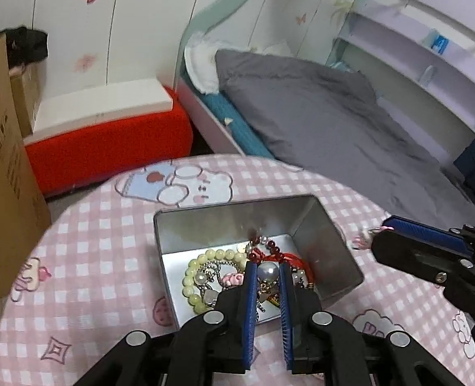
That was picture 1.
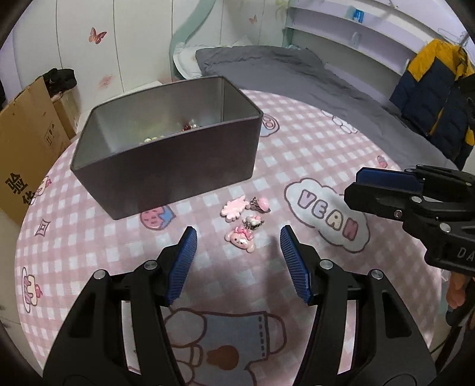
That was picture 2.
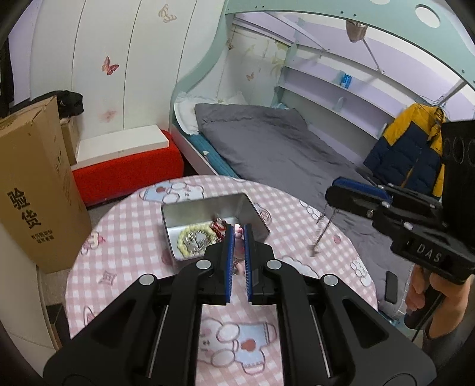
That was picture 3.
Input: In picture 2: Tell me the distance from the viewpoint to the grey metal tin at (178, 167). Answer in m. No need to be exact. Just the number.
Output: 0.12
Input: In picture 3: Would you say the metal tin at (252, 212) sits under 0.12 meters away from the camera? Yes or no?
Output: no
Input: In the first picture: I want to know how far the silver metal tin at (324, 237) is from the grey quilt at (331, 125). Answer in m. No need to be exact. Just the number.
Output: 0.84
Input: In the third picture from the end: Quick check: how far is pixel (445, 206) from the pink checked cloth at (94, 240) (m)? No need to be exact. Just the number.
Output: 1.10
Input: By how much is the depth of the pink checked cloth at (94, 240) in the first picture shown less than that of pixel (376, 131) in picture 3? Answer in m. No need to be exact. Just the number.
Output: 0.94
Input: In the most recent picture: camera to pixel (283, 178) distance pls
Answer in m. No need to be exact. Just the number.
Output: 0.89
